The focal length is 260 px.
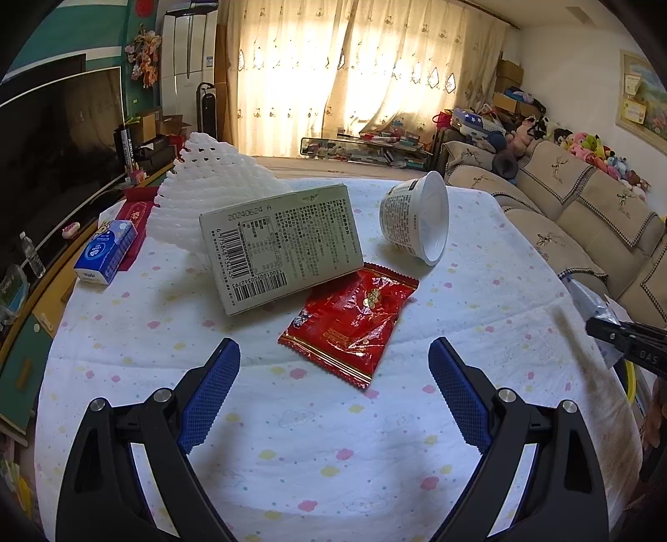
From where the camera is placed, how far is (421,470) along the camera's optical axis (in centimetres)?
10.8

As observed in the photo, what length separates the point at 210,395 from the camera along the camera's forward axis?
0.079m

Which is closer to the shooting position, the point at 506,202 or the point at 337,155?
the point at 506,202

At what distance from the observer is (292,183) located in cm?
31.1

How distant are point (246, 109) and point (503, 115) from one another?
257.1 cm

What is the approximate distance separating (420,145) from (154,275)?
2601 millimetres

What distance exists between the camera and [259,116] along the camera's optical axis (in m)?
2.178

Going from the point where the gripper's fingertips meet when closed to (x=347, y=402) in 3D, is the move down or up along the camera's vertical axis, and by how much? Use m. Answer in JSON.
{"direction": "down", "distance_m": 0.042}

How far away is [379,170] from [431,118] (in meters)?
0.978

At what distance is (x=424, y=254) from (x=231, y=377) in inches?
7.31

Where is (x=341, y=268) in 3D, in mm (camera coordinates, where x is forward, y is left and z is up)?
(199, -8, 5)

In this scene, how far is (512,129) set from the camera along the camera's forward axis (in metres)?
1.669

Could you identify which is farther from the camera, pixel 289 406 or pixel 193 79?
pixel 193 79

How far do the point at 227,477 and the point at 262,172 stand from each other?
217 mm

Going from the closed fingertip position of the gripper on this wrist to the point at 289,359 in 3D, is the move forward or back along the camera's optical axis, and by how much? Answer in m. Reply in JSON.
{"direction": "forward", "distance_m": 0.029}

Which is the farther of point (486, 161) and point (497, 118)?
point (497, 118)

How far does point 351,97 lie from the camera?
2115 millimetres

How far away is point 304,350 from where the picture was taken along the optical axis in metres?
0.162

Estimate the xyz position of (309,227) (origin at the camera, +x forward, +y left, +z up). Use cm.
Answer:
(18.3, 1.6, 3.4)

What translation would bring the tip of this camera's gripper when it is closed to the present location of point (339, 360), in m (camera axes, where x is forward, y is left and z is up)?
(0.026, -0.006, -0.020)

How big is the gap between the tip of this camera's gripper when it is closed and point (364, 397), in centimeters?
4.7

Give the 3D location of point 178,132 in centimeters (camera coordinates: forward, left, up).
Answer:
(158.6, 124.6, 116.5)

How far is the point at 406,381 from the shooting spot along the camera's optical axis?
154 millimetres

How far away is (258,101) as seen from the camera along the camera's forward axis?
2.071 metres

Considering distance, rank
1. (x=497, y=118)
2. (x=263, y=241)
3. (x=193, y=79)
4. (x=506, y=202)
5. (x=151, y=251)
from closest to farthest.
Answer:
(x=263, y=241)
(x=151, y=251)
(x=506, y=202)
(x=193, y=79)
(x=497, y=118)

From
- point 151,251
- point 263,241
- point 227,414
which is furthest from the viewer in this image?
point 151,251

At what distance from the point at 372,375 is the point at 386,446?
0.155 ft
